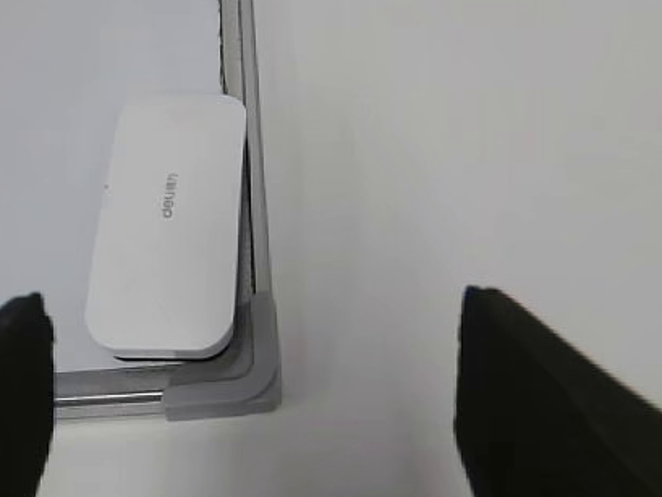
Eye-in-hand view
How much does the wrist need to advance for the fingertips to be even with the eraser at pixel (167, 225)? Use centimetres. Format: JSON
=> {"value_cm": 20.7}
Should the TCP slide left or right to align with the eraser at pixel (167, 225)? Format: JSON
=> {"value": "left"}
